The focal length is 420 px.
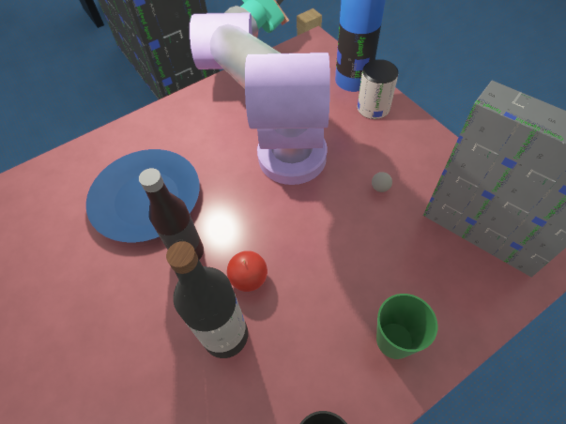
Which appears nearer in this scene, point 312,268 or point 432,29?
point 312,268

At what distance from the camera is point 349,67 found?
93.4cm

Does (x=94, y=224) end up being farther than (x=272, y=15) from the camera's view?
No

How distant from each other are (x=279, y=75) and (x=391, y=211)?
1.200 feet

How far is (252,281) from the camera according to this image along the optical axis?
27.24 inches

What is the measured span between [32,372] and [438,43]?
8.460 feet

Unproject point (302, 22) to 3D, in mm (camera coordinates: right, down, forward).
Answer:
(96, -927, 2032)

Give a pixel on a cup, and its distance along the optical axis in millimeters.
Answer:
[405,325], 682 millimeters

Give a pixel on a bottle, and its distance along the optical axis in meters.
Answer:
(169,213), 0.636 meters

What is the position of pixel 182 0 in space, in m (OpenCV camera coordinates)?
(-0.442, -0.932, 1.834)

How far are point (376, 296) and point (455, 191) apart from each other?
0.221m

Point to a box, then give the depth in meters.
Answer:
[514,179], 0.603 meters

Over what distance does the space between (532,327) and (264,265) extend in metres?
1.355

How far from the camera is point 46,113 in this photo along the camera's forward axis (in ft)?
7.562

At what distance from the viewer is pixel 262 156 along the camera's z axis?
851 millimetres

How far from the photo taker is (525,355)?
5.020 feet

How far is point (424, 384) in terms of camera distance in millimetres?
644

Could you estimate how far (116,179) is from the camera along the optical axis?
86.6 centimetres

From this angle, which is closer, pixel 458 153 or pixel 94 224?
pixel 458 153

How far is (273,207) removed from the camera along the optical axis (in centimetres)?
82.6
